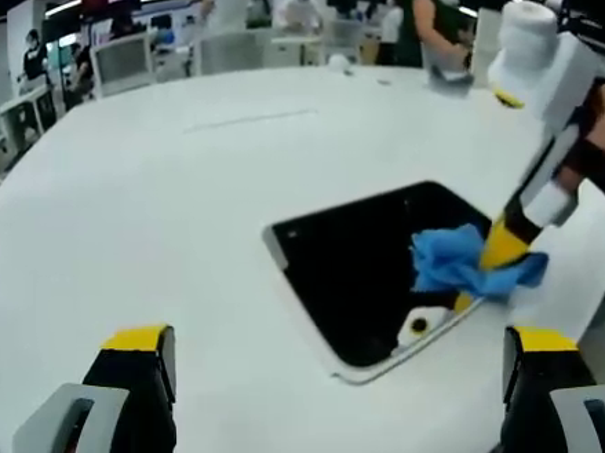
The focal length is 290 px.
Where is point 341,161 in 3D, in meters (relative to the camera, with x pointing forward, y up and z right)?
(0.398, 0.090, 0.053)

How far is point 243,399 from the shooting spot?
0.512 ft

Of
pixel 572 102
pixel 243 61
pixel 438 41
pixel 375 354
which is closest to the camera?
pixel 572 102

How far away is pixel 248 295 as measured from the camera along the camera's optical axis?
8.75 inches

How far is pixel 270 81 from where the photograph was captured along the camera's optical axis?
84.6cm

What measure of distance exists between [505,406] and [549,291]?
0.137 meters

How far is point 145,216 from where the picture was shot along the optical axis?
29.7 centimetres

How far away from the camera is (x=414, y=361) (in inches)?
6.85

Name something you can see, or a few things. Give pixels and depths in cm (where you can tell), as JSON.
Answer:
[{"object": "white bench", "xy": [178, 194], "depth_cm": 33.2}, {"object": "mirror", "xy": [379, 263]}]

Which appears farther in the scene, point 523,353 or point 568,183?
point 568,183

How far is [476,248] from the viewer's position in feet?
0.710

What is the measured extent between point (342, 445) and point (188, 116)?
2.081 feet

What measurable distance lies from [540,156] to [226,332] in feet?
0.863

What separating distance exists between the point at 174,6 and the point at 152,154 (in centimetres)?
588.1

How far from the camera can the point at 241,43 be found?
173.6cm

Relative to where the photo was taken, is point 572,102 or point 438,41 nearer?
point 572,102

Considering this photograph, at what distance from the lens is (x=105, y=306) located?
0.201 m

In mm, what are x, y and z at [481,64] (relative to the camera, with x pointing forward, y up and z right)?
(958, 704, 775)
